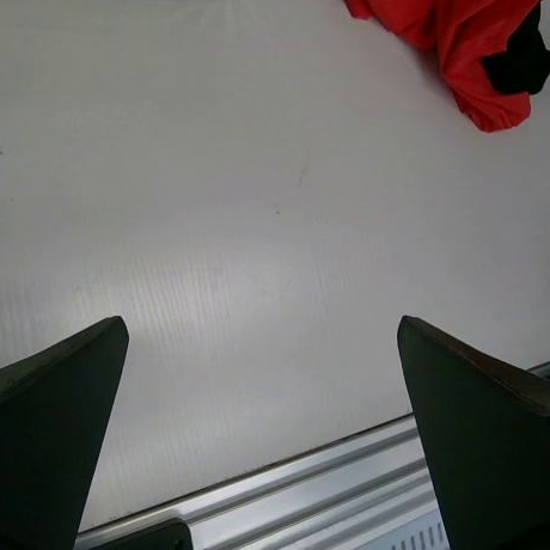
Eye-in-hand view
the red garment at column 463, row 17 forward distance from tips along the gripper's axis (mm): 374
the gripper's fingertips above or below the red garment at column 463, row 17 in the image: below
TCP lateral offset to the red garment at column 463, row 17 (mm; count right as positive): 184
